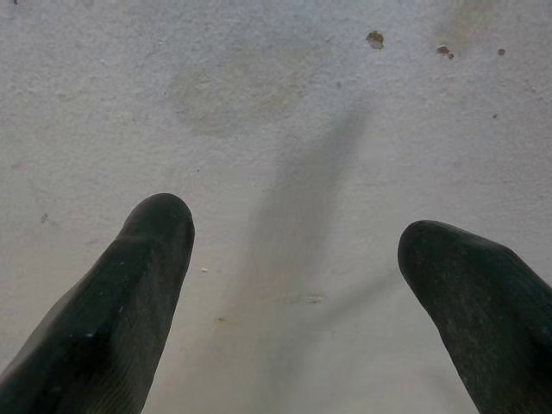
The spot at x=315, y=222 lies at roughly 23.0 cm from the camera.
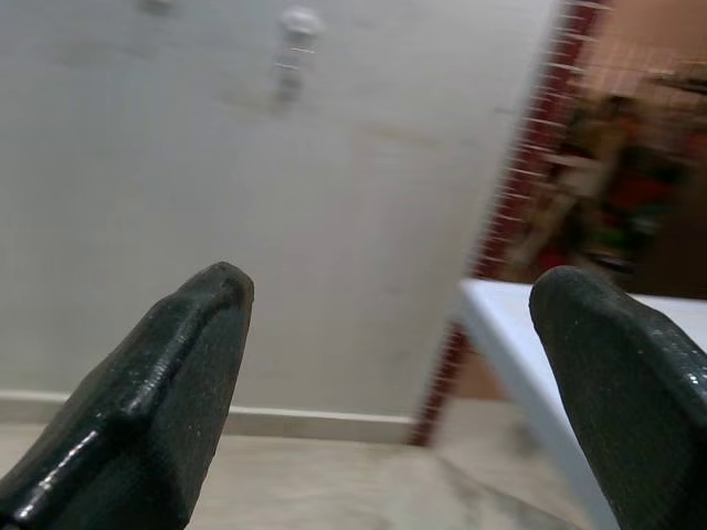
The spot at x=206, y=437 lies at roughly 7.6 cm from the camera.
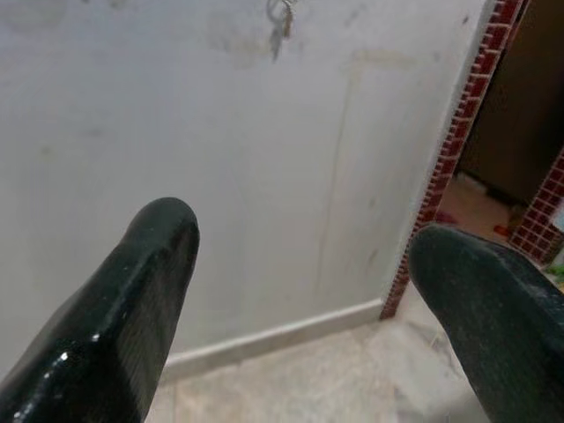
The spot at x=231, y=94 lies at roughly 62.5 cm from the camera.
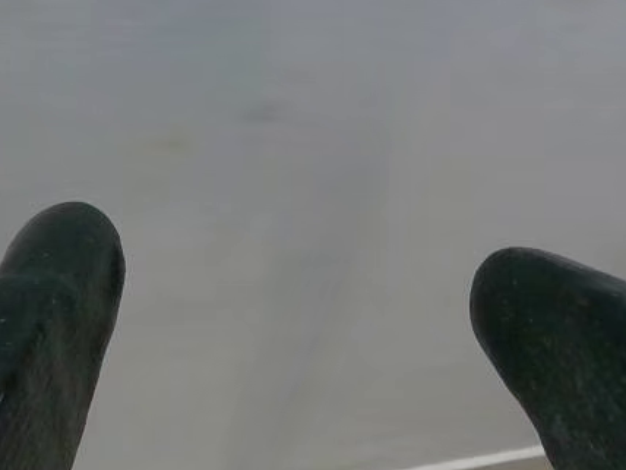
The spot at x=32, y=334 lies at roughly 6.3 cm from the camera.
